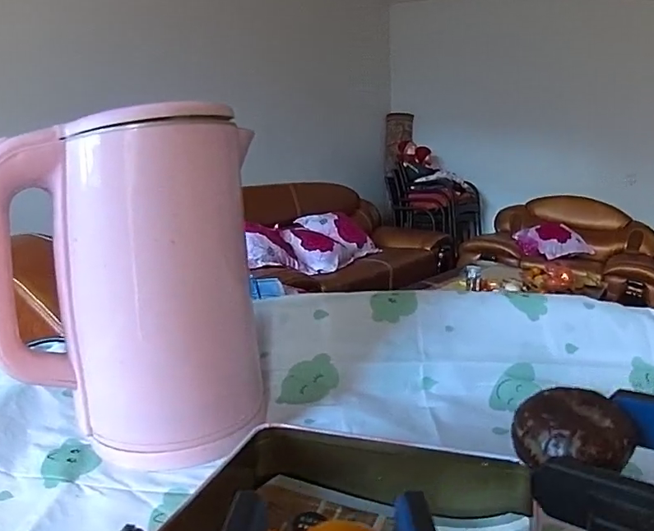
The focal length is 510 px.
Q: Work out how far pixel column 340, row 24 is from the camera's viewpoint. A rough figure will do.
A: 406 cm.
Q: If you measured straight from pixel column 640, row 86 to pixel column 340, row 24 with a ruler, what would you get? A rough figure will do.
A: 259 cm.
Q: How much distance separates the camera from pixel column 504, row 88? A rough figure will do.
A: 418 cm.
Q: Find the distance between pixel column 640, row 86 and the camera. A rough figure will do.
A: 352 cm.
